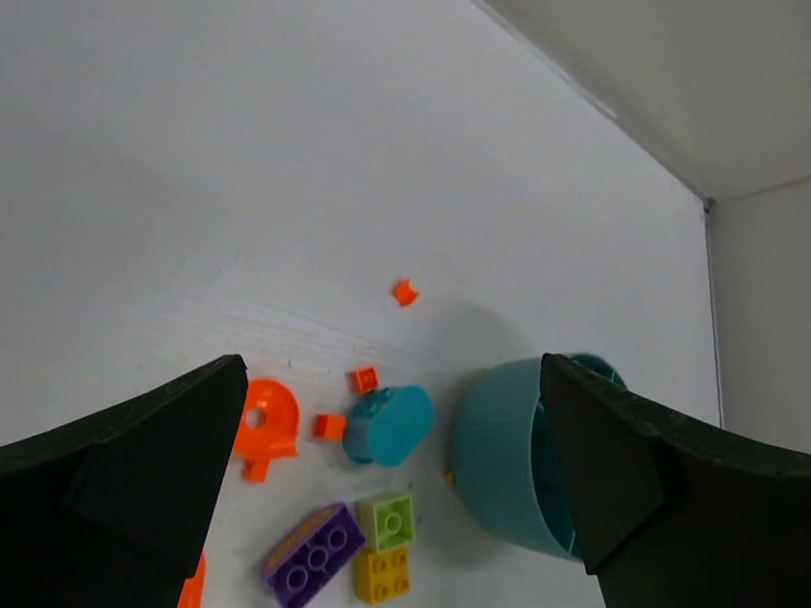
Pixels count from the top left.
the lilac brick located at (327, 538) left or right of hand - left
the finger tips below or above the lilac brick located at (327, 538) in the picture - above
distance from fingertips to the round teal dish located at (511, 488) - 0.217 meters
